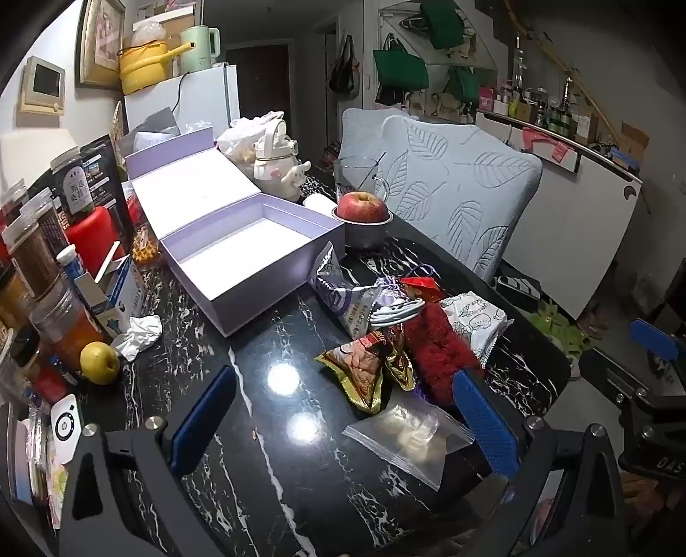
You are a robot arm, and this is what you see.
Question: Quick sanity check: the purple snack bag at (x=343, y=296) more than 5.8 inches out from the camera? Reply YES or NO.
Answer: YES

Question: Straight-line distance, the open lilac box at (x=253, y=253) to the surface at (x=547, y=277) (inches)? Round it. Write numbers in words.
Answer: sixty-six inches

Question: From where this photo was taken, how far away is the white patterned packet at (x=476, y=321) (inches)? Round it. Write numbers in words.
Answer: ten inches

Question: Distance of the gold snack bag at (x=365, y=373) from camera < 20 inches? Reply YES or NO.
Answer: YES

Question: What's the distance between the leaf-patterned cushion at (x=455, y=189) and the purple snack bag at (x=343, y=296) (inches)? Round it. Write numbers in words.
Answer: sixteen inches

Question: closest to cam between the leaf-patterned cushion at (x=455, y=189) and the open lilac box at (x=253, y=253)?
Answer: the open lilac box

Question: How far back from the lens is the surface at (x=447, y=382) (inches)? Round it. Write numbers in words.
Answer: eight inches

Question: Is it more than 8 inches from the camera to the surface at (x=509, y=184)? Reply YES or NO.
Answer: YES

